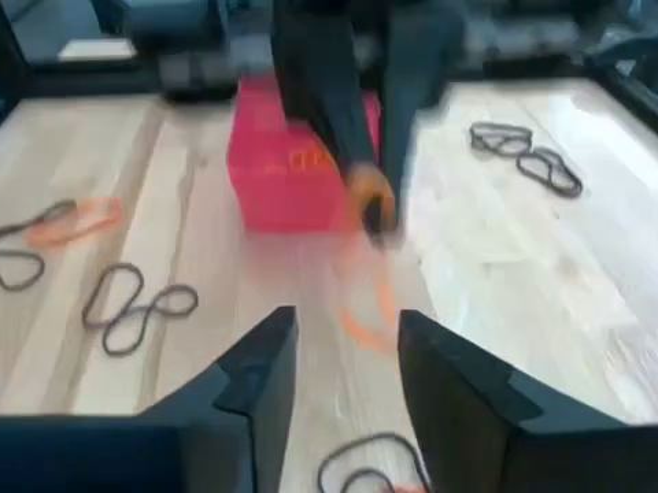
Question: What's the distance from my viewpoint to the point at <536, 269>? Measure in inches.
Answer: 13.7 in

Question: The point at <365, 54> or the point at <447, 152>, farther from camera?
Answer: The point at <447, 152>

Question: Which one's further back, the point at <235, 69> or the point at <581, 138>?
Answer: The point at <581, 138>

